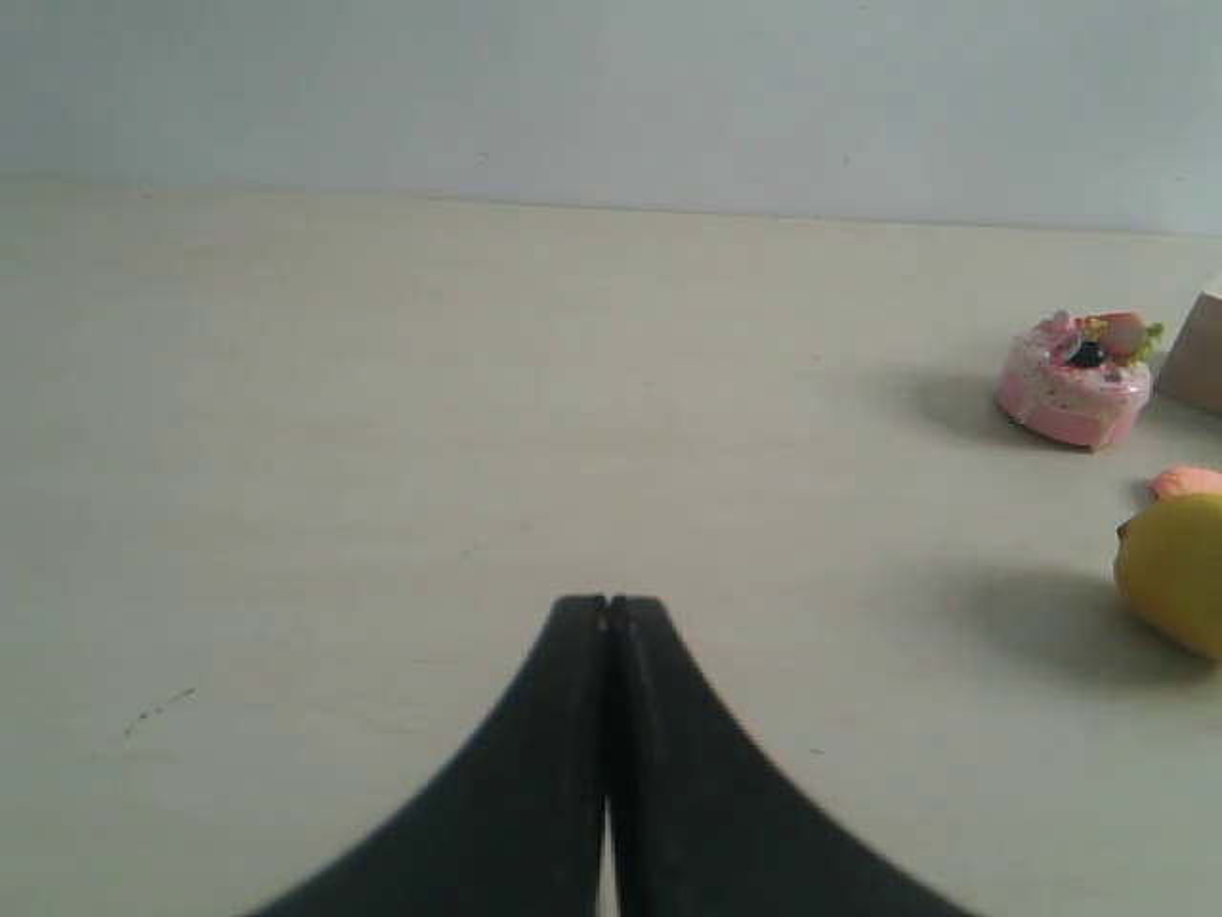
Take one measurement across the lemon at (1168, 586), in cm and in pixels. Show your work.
True span ≈ 4.7 cm
Edges: (1168, 499), (1168, 637)
Apparent span = 637 - 499 = 138 px
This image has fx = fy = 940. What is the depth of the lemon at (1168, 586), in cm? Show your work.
Distance from the camera = focal length * true span / apparent span = 940 * 4.7 / 138 = 32.0 cm
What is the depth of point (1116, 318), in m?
0.428
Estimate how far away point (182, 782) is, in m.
0.262
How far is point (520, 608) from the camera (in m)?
0.324
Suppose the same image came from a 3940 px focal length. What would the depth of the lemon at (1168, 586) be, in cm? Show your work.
Distance from the camera = focal length * true span / apparent span = 3940 * 4.7 / 138 = 134.2 cm
